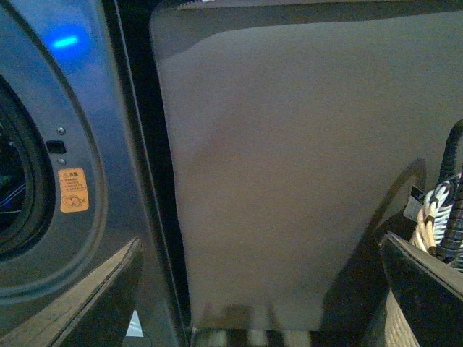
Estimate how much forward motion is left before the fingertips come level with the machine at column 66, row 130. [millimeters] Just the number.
208
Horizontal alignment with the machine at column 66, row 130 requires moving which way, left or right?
left
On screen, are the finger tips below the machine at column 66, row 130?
yes
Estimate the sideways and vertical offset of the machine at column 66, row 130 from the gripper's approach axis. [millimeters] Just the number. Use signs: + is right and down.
-183, 38
